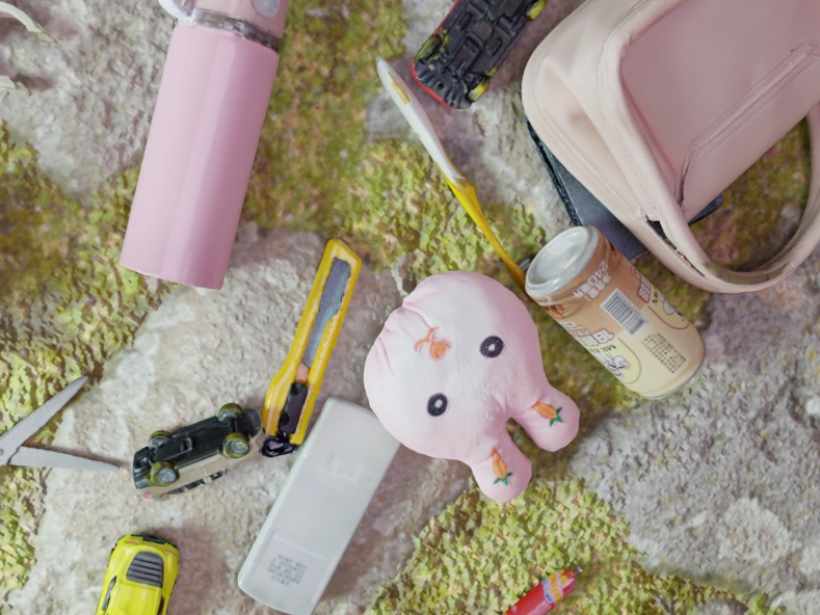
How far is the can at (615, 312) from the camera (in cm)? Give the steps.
Edge pixels: (545, 244), (686, 383)
Real span parallel to the image plane ≈ 12.8 cm
Apparent span = √((686 - 545)² + (383 - 244)²) = 198 px
Focal length ≈ 950 px
Depth = focal length × real span / apparent span = 950 × 12.8 / 198 = 61.4 cm
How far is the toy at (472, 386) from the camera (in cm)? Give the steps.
Edge pixels: (407, 294), (564, 447)
Real span parallel to the image plane ≈ 14.4 cm
Apparent span = √((564 - 407)² + (447 - 294)²) = 219 px
Depth = focal length × real span / apparent span = 950 × 14.4 / 219 = 62.5 cm
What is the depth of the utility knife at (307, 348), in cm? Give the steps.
Edge pixels: (343, 242), (271, 456)
Real span parallel to the image plane ≈ 14.9 cm
Apparent span = √((343 - 271)² + (456 - 242)²) = 226 px
Depth = focal length × real span / apparent span = 950 × 14.9 / 226 = 62.6 cm
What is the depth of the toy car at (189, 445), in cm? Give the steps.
Edge pixels: (132, 477), (261, 426)
Real span parallel to the image plane ≈ 9.0 cm
Apparent span = √((261 - 132)² + (477 - 426)²) = 139 px
Depth = focal length × real span / apparent span = 950 × 9.0 / 139 = 61.5 cm
